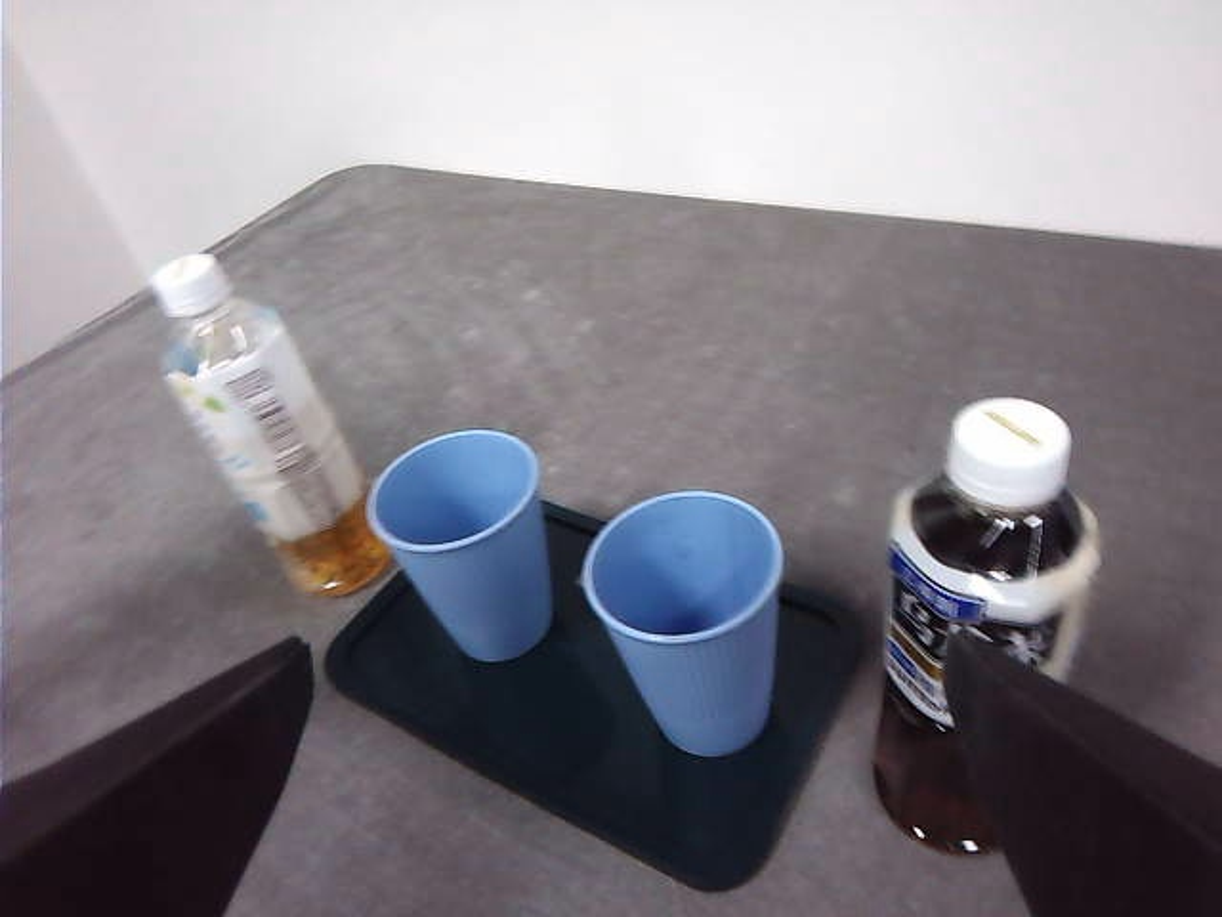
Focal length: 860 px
the bottle at (239, 381) width across:
2.3 inches
Euclidean the bottle at (239, 381)–the dark tray at (554, 725):
9.0 inches
the bottle at (239, 381) span:
8.4 inches
